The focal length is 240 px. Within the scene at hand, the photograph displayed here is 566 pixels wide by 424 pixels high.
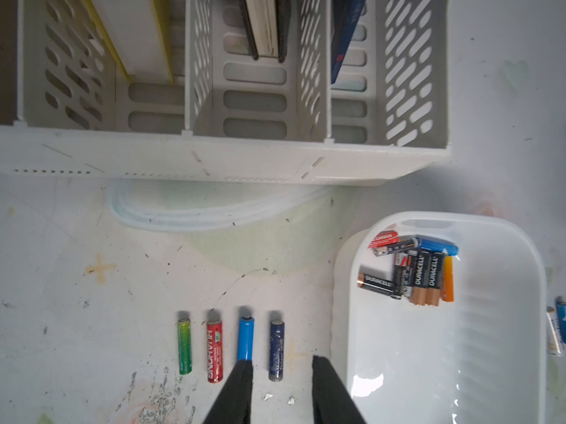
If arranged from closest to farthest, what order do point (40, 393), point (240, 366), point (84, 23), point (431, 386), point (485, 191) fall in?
point (240, 366) < point (84, 23) < point (40, 393) < point (431, 386) < point (485, 191)

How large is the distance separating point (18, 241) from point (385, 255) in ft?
1.062

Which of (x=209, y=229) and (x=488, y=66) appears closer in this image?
(x=209, y=229)

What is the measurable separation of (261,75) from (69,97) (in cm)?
14.6

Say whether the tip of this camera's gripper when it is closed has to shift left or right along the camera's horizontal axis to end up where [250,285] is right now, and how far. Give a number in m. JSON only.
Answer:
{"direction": "left", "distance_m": 0.031}

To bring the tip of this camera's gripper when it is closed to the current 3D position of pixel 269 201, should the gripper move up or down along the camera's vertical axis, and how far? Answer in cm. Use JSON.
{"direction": "up", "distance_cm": 6.4}

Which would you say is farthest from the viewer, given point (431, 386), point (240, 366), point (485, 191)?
point (485, 191)

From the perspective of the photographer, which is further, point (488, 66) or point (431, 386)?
point (488, 66)

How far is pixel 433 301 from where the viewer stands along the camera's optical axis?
0.228 metres

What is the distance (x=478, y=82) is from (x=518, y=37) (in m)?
0.073

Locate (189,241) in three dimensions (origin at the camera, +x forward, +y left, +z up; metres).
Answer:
(0.214, 0.084, -0.026)

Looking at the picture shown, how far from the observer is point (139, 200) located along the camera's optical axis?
0.210 metres

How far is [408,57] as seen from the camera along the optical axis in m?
0.194

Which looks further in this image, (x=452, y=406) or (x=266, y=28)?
(x=452, y=406)

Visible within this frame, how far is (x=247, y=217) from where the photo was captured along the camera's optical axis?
0.728 feet

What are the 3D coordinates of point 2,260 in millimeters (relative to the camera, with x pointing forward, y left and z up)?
(193, 231, -37)

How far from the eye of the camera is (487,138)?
26.2 centimetres

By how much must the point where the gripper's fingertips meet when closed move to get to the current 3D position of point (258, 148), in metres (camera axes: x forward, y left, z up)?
(0.046, 0.014, 0.089)

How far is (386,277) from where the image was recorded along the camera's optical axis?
233 mm

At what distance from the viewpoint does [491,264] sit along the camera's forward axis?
219 mm

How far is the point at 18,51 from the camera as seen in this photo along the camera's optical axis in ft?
0.401

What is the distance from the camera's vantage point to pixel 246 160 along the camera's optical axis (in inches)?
6.37

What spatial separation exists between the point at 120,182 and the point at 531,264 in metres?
0.348

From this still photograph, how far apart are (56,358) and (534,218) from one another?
0.489 m

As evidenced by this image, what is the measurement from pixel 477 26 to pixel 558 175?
18.2cm

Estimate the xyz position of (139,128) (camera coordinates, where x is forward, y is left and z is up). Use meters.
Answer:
(0.212, 0.125, 0.068)

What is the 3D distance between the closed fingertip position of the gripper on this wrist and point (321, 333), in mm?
147
